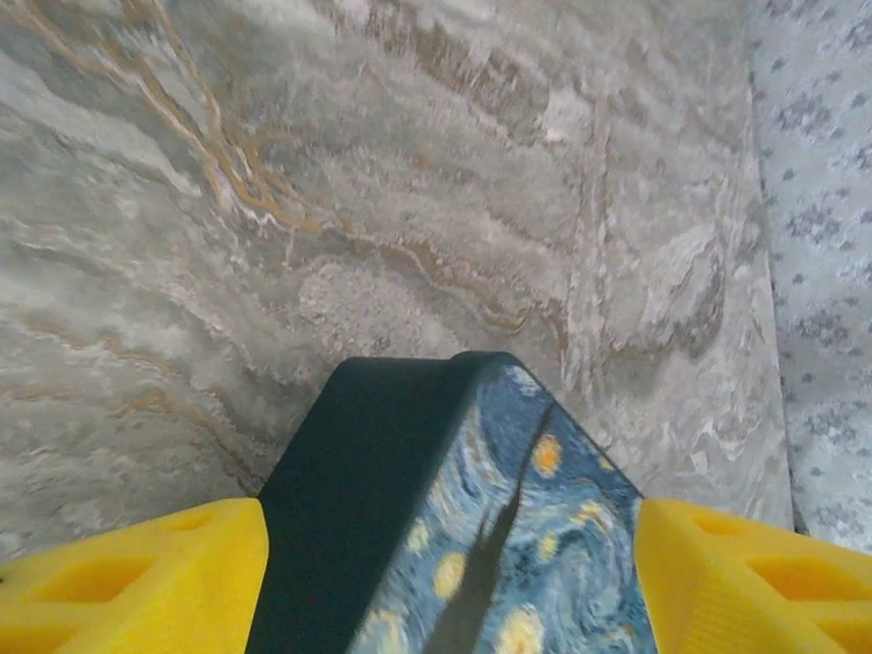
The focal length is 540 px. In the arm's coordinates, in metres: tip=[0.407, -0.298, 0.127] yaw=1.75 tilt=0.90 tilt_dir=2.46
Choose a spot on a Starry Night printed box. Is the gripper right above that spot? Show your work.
Starry Night printed box: pixel (376, 496)
Going straight down, the gripper lands at: (221, 461)
Offset right in the picture ≈ 0.018 m
Offset up in the picture ≈ -0.004 m
Picture right, in the arm's axes = (cos(yaw), sin(yaw)) = (cos(1.75), sin(1.75)) = (-0.178, 0.984)
Picture up, in the arm's axes = (-sin(yaw), cos(yaw)) = (-0.984, -0.178)
Move = offset right * picture right + offset up * picture up = 0.018 * (-0.178, 0.984) + (-0.004) * (-0.984, -0.178) = (0.001, 0.018) m
New position = tip + move = (0.407, -0.298) + (0.001, 0.018) = (0.408, -0.280) m
Distance to move = sqrt(0.001^2 + 0.018^2) = 0.018 m
Lined up (within 0.02 m)? 0.018 < 0.02, so yes
